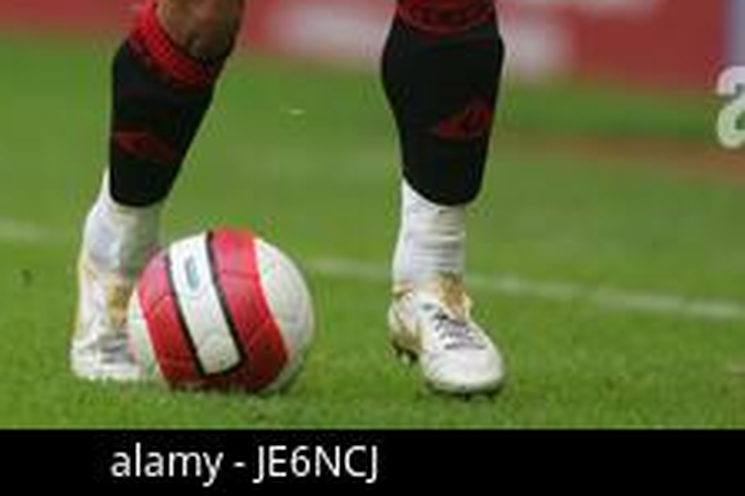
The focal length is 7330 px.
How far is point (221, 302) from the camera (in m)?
13.234
